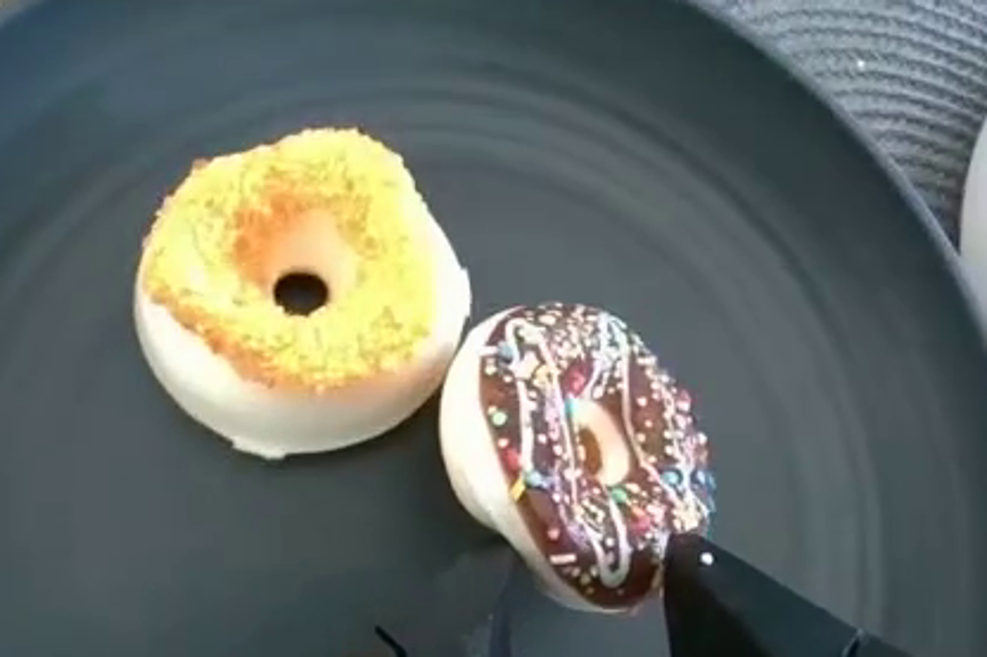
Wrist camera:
Do you agree or disagree: the gripper isn't to the right of the orange-crumbed donut at [295, 285] in the wrist camera image. disagree
To move the dark plate at [17, 546] farther from the middle of the picture, which way would it have to go, left or right? left
Sweeping right in the camera image, does the gripper travel toward or away from the orange-crumbed donut at [295, 285]? away from
